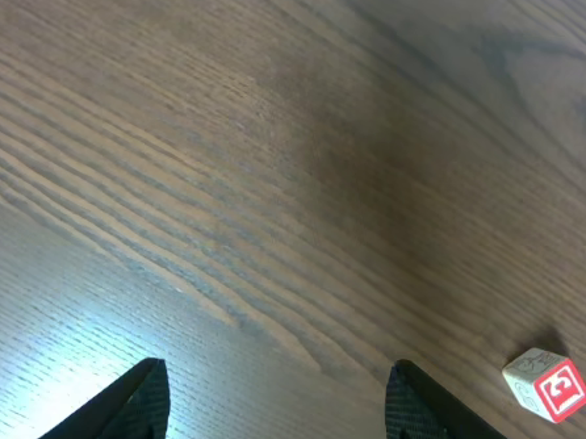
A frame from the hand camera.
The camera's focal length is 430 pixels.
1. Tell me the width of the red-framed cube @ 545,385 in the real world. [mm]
I'd estimate 42 mm.
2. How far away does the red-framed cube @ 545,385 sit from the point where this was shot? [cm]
Roughly 25.7 cm from the viewpoint.
